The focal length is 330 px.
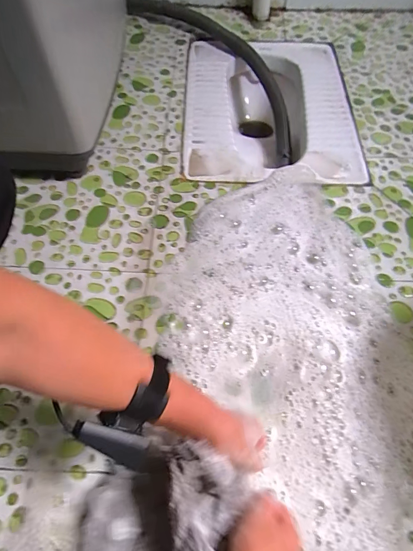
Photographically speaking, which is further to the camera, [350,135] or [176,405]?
[350,135]

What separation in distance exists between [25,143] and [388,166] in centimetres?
71.0

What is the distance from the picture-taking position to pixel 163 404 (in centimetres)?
31.3

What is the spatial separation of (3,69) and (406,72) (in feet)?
3.06

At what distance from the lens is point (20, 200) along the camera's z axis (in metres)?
0.64

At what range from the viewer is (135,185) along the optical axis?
0.67 m

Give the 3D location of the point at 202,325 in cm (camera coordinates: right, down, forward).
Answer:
(-0.7, 7.8, 52.6)

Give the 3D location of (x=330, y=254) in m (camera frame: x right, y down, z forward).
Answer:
(0.220, -0.037, 0.595)

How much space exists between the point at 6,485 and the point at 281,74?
1.12 metres

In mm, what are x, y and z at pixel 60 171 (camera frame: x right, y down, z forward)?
(-280, -198, 641)

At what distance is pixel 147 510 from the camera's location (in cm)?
39.3

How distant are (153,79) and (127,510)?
0.89 metres

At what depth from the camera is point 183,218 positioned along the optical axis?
0.64 meters

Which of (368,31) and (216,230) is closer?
(216,230)

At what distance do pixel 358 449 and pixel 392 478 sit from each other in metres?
0.05

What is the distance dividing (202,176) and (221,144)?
0.351 ft

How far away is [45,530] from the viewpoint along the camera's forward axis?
15.85 inches

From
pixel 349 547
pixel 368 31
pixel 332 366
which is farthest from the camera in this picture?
pixel 368 31

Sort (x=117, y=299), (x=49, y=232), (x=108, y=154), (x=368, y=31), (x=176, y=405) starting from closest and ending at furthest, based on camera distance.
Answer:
1. (x=176, y=405)
2. (x=117, y=299)
3. (x=49, y=232)
4. (x=108, y=154)
5. (x=368, y=31)

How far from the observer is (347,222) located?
2.110ft

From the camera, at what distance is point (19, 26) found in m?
0.41

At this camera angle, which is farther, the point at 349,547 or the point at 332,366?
the point at 332,366

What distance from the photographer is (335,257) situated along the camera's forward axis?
23.30 inches
